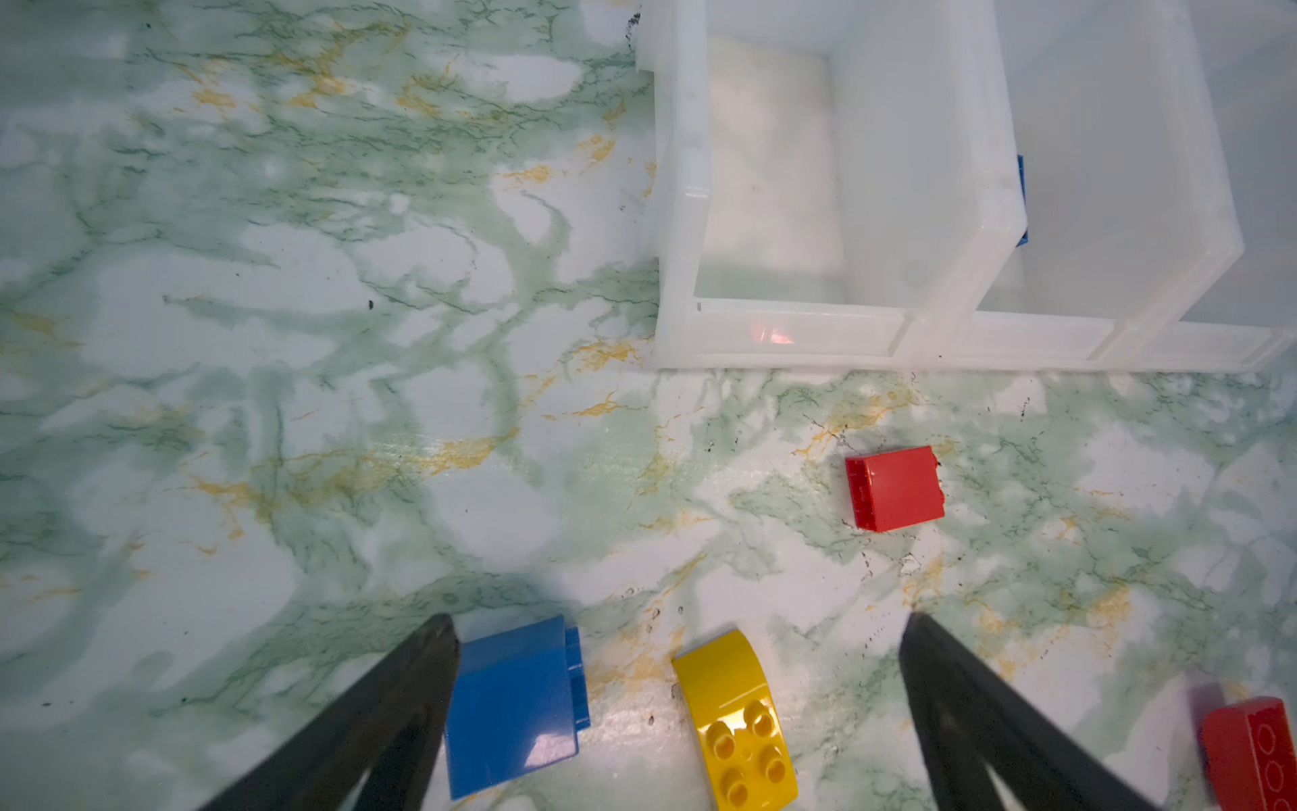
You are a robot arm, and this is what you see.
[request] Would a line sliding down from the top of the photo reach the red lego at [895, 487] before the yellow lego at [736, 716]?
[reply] Yes
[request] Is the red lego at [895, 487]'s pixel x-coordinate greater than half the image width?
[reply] Yes
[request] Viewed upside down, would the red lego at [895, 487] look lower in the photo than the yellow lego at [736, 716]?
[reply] Yes
